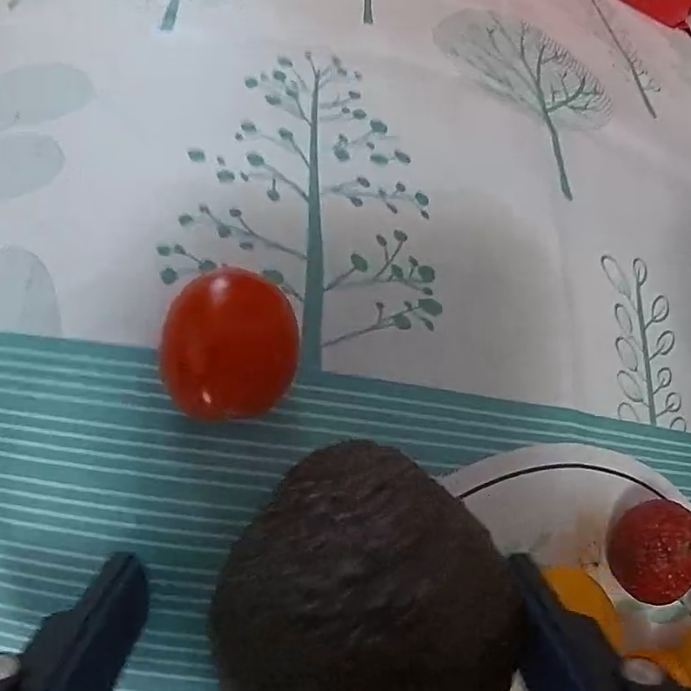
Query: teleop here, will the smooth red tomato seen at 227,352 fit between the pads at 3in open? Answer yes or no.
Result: yes
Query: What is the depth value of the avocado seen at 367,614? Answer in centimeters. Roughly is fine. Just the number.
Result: 8
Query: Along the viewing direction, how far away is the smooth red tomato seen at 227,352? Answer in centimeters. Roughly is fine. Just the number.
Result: 11
